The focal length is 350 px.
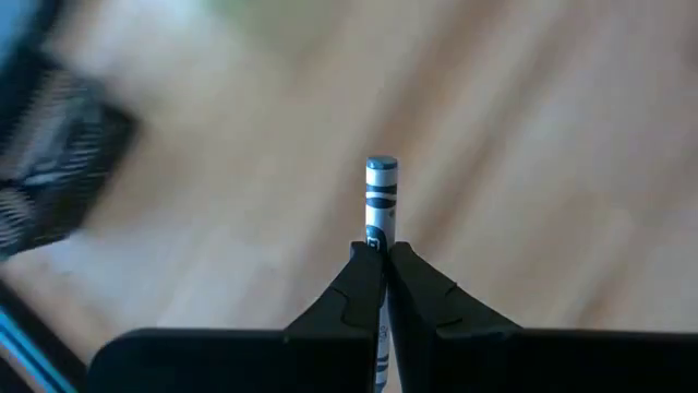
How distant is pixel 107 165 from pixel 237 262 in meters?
0.151

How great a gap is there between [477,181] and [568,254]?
7.0 cm

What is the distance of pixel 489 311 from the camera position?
6.4cm

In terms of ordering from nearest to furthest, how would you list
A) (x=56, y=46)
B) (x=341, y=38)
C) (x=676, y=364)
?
(x=676, y=364) < (x=341, y=38) < (x=56, y=46)

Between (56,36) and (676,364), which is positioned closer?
(676,364)

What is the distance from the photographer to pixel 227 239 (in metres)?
0.278

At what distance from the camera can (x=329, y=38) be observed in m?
0.260

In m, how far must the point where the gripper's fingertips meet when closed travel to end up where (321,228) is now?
0.151

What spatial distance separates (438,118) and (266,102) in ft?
0.429

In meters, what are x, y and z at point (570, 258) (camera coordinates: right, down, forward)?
(0.133, 0.036, 0.212)

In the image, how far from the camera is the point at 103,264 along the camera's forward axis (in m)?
0.311

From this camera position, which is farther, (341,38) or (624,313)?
(341,38)

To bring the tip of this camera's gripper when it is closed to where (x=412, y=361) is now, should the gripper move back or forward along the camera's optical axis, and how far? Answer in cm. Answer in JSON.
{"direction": "back", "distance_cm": 3.7}

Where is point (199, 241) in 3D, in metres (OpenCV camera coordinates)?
(-0.123, 0.034, 0.285)

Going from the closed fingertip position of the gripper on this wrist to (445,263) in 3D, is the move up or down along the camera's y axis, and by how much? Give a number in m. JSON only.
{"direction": "down", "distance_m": 0.023}

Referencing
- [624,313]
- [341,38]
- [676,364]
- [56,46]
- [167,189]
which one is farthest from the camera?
[56,46]

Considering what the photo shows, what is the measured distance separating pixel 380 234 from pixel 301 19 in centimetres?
22.7

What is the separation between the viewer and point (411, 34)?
0.801 feet

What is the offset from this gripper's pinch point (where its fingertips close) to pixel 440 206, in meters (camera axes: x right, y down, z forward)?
(0.049, -0.014, 0.125)

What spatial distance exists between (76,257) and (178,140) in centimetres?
15.0

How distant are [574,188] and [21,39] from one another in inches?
19.28

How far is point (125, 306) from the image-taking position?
0.993ft

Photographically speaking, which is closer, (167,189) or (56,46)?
(167,189)

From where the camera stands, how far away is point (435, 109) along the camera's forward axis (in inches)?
9.36

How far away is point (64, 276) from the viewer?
0.323 metres

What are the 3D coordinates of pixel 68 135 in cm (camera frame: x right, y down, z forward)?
(-24.2, -5.4, 29.8)

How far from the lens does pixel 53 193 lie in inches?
11.30
